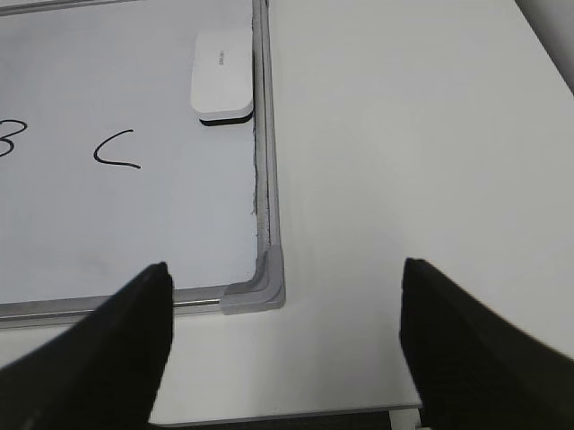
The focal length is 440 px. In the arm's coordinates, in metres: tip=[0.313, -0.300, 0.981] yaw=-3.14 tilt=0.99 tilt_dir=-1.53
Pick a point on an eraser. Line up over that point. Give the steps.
Eraser: at (222, 75)
Going straight down, the gripper lands at: (298, 400)
Gap right in the picture: about -0.065 m
Gap up in the picture: about 0.294 m
Picture right, in the arm's axes = (cos(yaw), sin(yaw)) = (cos(-3.14), sin(-3.14)) = (-1.000, -0.002)
Picture up, in the arm's axes = (-sin(yaw), cos(yaw)) = (0.002, -1.000)
Move = gap right * picture right + gap up * picture up = -0.065 * (-1.000, -0.002) + 0.294 * (0.002, -1.000) = (0.066, -0.294) m
Target = tip + move = (0.313, -0.300) + (0.066, -0.294) = (0.379, -0.594) m
Distance to move = sqrt(0.066^2 + (-0.294)^2) = 0.301 m
Already lined up (within 0.02 m)? 0.301 >= 0.02, so no
